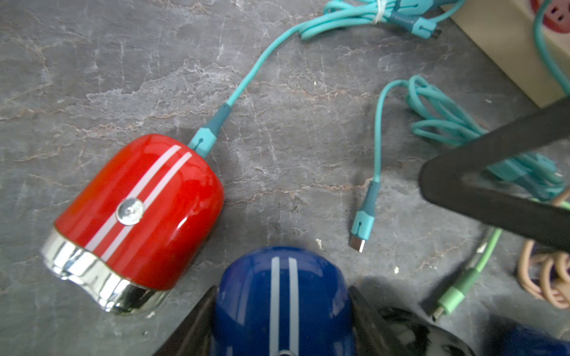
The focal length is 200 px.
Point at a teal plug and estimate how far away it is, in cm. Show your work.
Pixel: (361, 230)
Edge pixels: (355, 249), (375, 182)
Span in pixels = √((375 − 355)² + (249 − 182)²) = 70 px
True span ≈ 4.0 cm
Depth = focal length × true span ÷ span in pixels = 200 × 4.0 ÷ 70 = 11.4 cm
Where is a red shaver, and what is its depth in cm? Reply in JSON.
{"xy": [127, 236], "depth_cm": 8.0}
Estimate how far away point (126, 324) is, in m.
0.103
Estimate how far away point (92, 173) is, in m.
0.115
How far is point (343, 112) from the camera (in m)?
0.139
